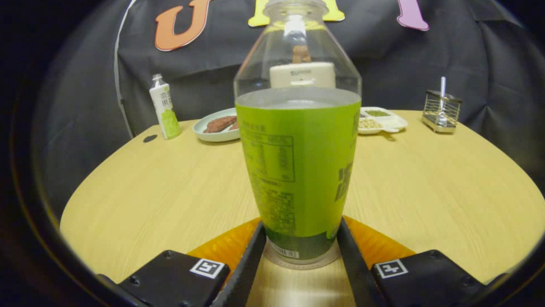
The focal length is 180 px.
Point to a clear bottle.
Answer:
(298, 128)

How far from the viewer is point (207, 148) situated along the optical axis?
364 mm

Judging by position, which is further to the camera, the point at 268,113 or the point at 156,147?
the point at 156,147

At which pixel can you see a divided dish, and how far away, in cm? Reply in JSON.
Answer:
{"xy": [383, 120], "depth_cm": 33.6}

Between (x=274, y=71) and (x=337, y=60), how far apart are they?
28 mm

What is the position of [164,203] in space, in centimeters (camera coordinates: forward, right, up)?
(22.3, -16.5, -8.4)

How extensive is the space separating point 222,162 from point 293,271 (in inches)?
8.99

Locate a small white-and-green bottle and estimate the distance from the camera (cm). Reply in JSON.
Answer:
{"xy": [164, 107], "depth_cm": 41.5}

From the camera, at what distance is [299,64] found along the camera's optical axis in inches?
2.50

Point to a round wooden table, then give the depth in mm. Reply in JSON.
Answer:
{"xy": [434, 189], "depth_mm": 163}

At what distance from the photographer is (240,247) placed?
10.2cm

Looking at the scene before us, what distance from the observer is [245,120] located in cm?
7.8

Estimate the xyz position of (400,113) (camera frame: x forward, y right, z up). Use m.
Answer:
(0.409, 0.358, 0.132)

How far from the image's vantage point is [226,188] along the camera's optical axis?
24.1cm

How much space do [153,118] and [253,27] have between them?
602mm

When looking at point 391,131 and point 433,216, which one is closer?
point 433,216

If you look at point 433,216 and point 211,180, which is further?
point 211,180

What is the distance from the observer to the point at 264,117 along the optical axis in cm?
7.0

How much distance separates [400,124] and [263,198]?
1.179 feet

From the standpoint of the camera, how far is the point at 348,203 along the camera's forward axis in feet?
0.61

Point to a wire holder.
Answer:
(440,110)

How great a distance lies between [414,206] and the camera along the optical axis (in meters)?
0.15

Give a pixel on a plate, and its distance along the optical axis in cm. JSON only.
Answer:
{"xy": [218, 138], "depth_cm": 35.6}
